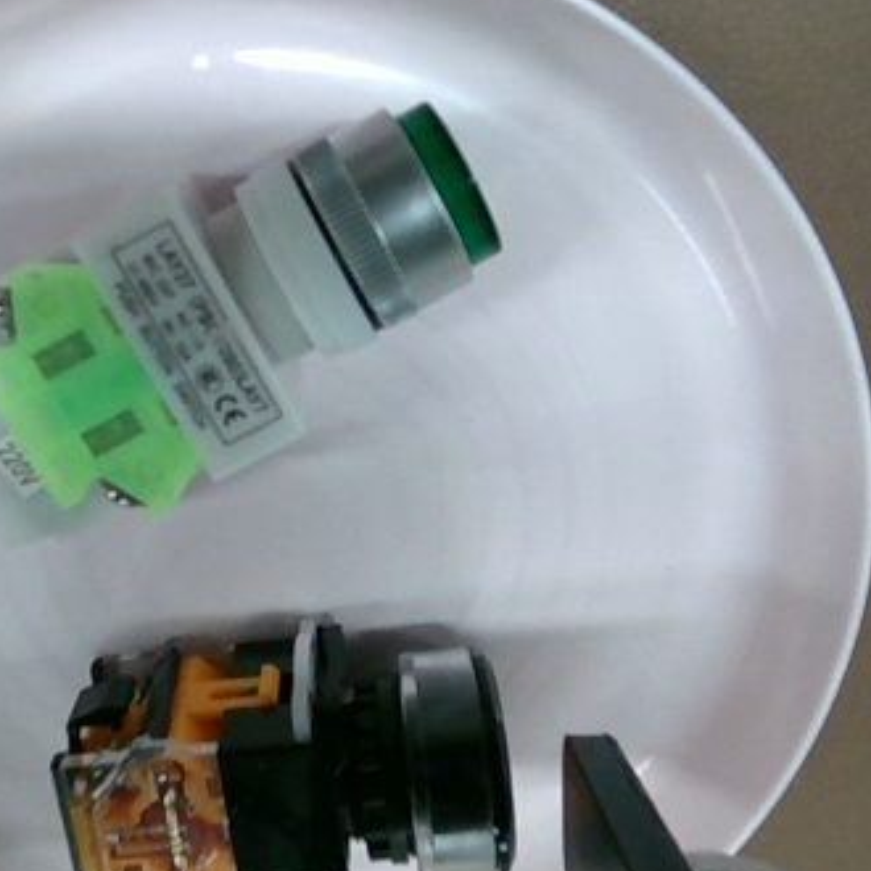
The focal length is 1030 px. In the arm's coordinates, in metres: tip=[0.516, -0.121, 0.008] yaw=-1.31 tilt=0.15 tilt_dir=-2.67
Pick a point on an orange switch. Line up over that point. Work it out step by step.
Orange switch: at (270, 790)
Going straight down, the gripper lands at: (260, 756)
Error right in the picture ~ 0.003 m
Error up in the picture ~ 0.006 m (measured parallel to the ground, though from here the point appears below the landing spot)
Picture right, in the arm's axes = (cos(yaw), sin(yaw)) = (cos(-1.31), sin(-1.31)) = (0.258, -0.966)
Picture up, in the arm's axes = (-sin(yaw), cos(yaw)) = (0.966, 0.258)
Move = error right * picture right + error up * picture up = 0.003 * (0.258, -0.966) + 0.006 * (0.966, 0.258) = (0.007, -0.001) m
Goal = tip + move = (0.516, -0.121) + (0.007, -0.001) = (0.523, -0.122) m
Distance to move = sqrt(0.007**2 + (-0.001)**2) = 0.007 m
Lined up before moving (within 0.02 m)? 0.007 < 0.02, so yes
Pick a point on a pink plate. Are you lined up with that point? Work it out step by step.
Pink plate: at (719, 354)
Going straight down, the gripper lands at: (260, 756)
Error right in the picture ~ 0.073 m
Error up in the picture ~ 0.063 m
Picture right, in the arm's axes = (cos(yaw), sin(yaw)) = (cos(-1.31), sin(-1.31)) = (0.258, -0.966)
Picture up, in the arm's axes = (-sin(yaw), cos(yaw)) = (0.966, 0.258)
Move = error right * picture right + error up * picture up = 0.073 * (0.258, -0.966) + 0.063 * (0.966, 0.258) = (0.080, -0.054) m
Goal = tip + move = (0.516, -0.121) + (0.080, -0.054) = (0.596, -0.175) m
Distance to move = sqrt(0.080**2 + (-0.054)**2) = 0.097 m
Lined up (within 0.02 m)? 0.097 >= 0.02, so no
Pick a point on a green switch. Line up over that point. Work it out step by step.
Green switch: at (230, 328)
Going straight down, the gripper lands at: (260, 756)
Error right in the picture ~ -0.001 m
Error up in the picture ~ 0.074 m
Picture right, in the arm's axes = (cos(yaw), sin(yaw)) = (cos(-1.31), sin(-1.31)) = (0.258, -0.966)
Picture up, in the arm's axes = (-sin(yaw), cos(yaw)) = (0.966, 0.258)
Move = error right * picture right + error up * picture up = -0.001 * (0.258, -0.966) + 0.074 * (0.966, 0.258) = (0.071, 0.020) m
Goal = tip + move = (0.516, -0.121) + (0.071, 0.020) = (0.587, -0.101) m
Distance to move = sqrt(0.071**2 + 0.020**2) = 0.074 m
Lined up before moving (within 0.02 m)? 0.074 >= 0.02, so no
